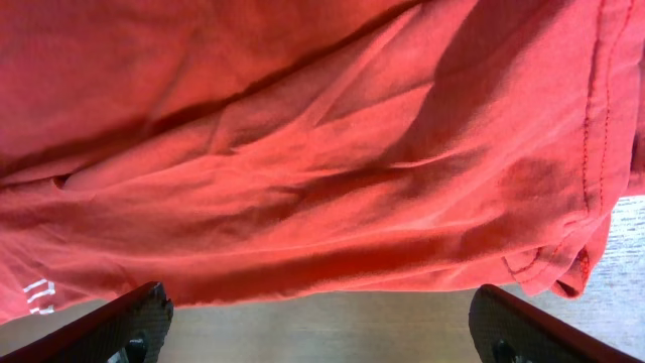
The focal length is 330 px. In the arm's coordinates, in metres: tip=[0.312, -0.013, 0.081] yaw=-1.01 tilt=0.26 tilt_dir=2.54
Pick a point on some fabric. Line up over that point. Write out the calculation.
Fabric: at (267, 150)
Going straight down, the gripper lands at: (361, 166)
Offset right in the picture ≈ -0.048 m
Offset up in the picture ≈ 0.006 m
Picture right, in the arm's axes = (cos(yaw), sin(yaw)) = (cos(-1.01), sin(-1.01)) = (0.532, -0.847)
Picture up, in the arm's axes = (-sin(yaw), cos(yaw)) = (0.847, 0.532)
Move = offset right * picture right + offset up * picture up = -0.048 * (0.532, -0.847) + 0.006 * (0.847, 0.532) = (-0.020, 0.044) m
Target = tip + move = (0.312, -0.013) + (-0.020, 0.044) = (0.292, 0.031) m
Length of the move = sqrt((-0.020)^2 + 0.044^2) = 0.048 m
Already lined up (within 0.02 m)? 0.048 >= 0.02, so no
